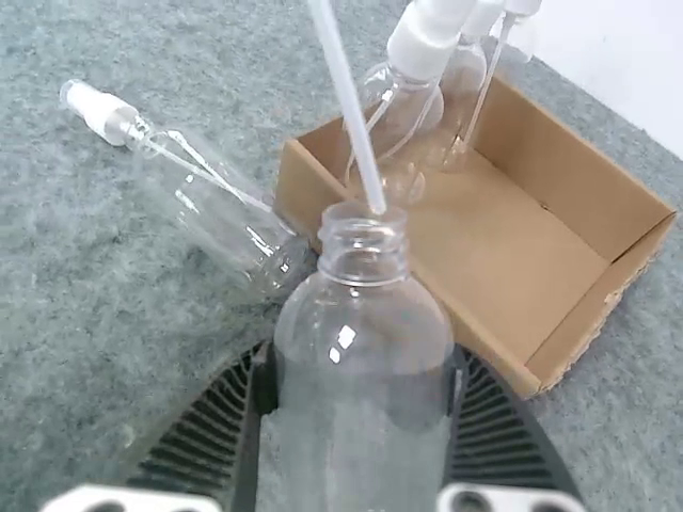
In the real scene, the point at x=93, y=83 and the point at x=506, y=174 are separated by 26.3 cm, point to point.
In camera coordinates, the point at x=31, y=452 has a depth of 18.7 cm.
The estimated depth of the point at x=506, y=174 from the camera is 32.2 cm.
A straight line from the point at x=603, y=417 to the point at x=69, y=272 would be 27.4 cm long.
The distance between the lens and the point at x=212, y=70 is 31.3 cm.
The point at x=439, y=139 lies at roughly 31.2 cm from the camera.
